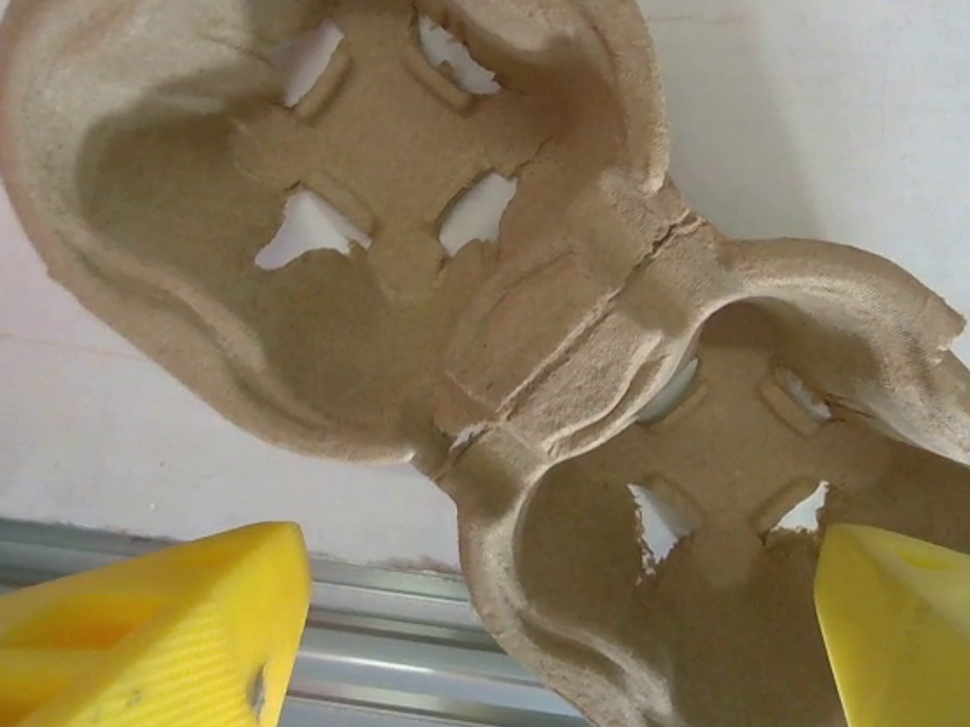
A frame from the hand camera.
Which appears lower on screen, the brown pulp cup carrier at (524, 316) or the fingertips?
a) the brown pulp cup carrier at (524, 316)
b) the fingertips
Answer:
b
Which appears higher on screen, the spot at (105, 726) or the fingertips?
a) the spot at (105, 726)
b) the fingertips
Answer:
b
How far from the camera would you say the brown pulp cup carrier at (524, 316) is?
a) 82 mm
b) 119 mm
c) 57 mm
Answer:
b
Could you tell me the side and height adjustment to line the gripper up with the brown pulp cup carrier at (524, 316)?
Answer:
left by 7 mm, up by 19 mm
